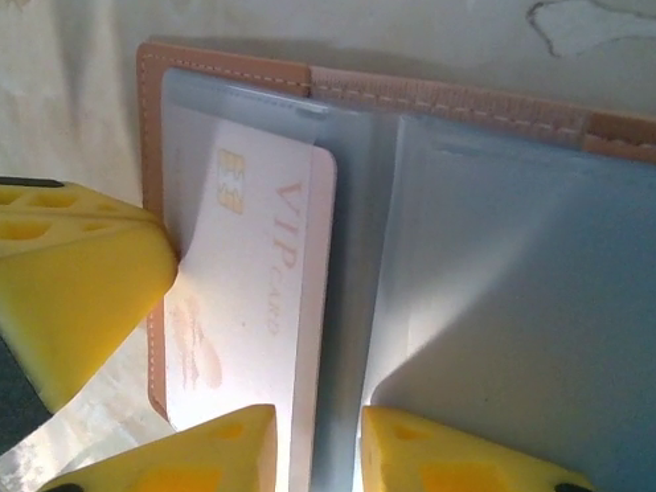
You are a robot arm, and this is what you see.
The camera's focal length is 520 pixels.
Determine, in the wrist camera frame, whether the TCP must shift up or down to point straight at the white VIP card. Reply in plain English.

Looks like up.

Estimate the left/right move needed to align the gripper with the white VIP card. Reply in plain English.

Best guess: 1.3cm to the left.

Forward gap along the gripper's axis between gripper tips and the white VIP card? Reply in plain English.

About 2.1cm along the axis.

